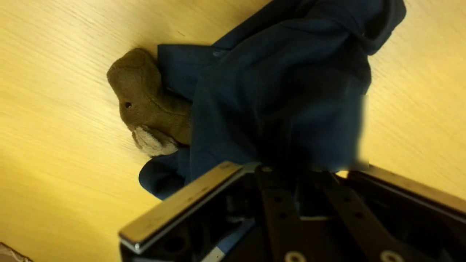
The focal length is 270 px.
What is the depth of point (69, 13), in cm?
23.6
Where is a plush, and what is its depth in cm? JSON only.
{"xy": [154, 110], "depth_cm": 25.0}
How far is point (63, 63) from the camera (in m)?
0.26
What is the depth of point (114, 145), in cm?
32.1
